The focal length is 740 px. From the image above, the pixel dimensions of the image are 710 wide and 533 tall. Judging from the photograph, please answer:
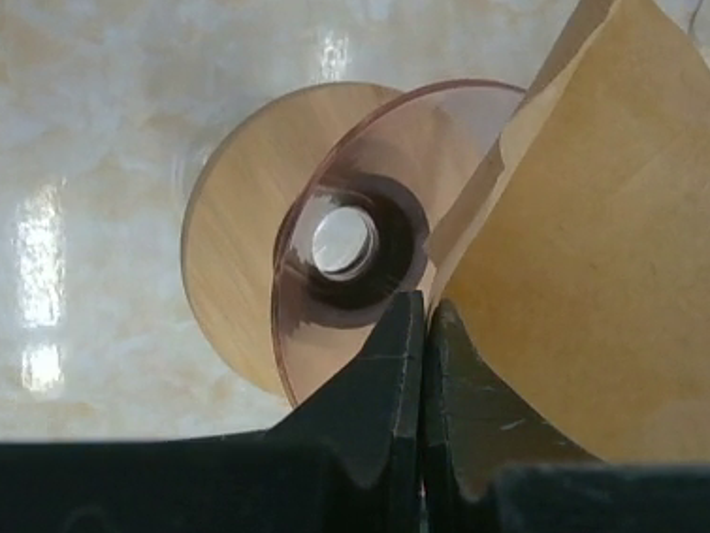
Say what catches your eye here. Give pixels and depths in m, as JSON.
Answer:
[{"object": "dripper", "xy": [343, 242], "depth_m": 0.275}, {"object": "filter", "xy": [635, 242], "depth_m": 0.154}]

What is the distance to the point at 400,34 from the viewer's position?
0.40m

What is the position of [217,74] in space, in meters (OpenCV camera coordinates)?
(-0.069, -0.097, 0.373)

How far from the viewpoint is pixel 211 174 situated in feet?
0.79

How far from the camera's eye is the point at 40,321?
1.245 feet

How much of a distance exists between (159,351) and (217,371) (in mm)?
35

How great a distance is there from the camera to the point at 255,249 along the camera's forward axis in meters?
0.25

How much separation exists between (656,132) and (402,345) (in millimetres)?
78

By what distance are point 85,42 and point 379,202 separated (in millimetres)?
174

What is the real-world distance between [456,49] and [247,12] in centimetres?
12.3

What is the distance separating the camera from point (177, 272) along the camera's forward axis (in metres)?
0.40

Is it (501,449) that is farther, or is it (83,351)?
(83,351)

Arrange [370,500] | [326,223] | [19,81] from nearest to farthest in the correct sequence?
[370,500], [326,223], [19,81]

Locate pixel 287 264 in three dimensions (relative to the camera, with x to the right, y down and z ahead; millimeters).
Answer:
(-23, -1, 260)

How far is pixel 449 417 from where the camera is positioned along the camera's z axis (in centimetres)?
8.7

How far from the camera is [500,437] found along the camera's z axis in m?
0.08

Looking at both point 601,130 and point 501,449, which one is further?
point 601,130

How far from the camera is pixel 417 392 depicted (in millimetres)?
97
